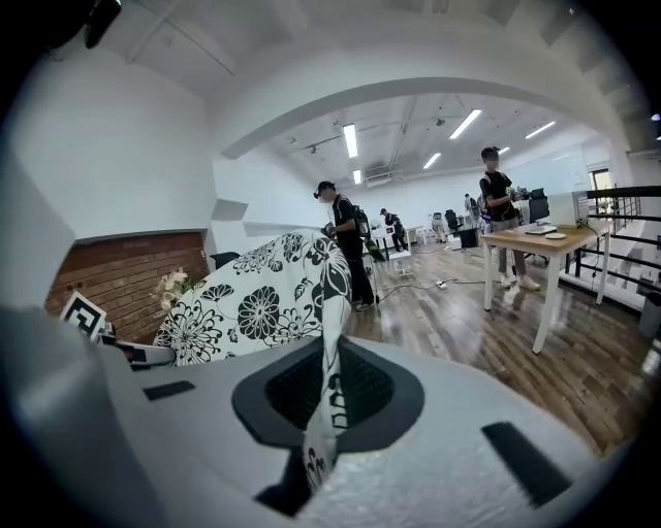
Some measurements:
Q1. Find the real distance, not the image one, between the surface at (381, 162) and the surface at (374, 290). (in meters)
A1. 4.41m

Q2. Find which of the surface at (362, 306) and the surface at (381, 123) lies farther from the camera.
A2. the surface at (381, 123)

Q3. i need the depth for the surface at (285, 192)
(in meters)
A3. 2.83m

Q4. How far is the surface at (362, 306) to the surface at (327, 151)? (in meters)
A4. 3.62m

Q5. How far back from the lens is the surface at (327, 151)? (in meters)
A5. 3.38m

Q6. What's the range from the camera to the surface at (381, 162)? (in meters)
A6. 4.64m

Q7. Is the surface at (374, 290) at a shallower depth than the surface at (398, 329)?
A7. no

